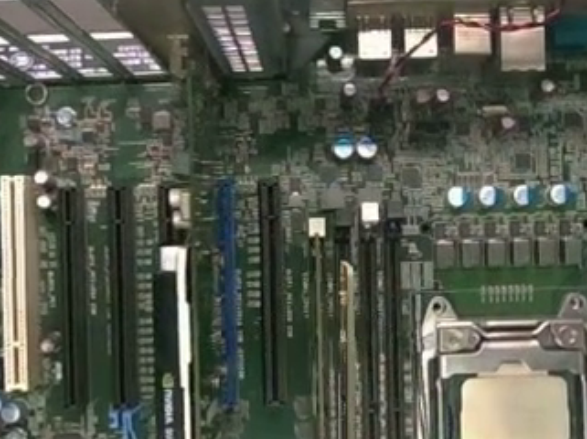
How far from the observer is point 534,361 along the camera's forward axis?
0.29 metres

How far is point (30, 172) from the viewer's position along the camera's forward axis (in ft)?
0.99

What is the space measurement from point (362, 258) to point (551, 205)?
80 mm

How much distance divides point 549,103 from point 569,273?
0.07 metres

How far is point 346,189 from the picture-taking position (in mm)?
297

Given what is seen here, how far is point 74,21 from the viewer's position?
0.725ft

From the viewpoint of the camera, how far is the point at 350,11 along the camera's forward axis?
27.2 centimetres

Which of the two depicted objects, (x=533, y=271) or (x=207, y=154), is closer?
(x=207, y=154)

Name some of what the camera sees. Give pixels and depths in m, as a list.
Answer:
- processor socket (514, 421): 0.286 m

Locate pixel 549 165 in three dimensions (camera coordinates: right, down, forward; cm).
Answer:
(10.5, -2.2, 29.6)

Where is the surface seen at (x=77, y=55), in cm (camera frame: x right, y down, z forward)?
(-7.7, -5.8, 26.0)

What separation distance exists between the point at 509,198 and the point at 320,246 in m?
0.08

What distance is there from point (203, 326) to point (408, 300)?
95mm

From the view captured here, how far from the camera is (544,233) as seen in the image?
293 millimetres

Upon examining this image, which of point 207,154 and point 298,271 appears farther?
point 298,271

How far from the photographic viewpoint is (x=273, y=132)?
0.982 feet

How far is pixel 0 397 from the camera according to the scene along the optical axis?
0.961 ft
